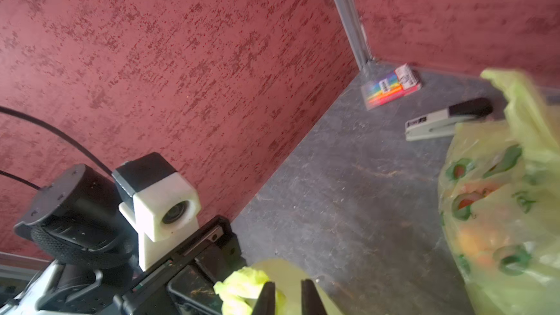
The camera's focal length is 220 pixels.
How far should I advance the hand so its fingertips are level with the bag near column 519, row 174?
152 mm
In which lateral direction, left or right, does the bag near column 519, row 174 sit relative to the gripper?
right
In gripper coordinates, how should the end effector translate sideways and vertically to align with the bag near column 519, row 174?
right 258 mm and down 22 mm
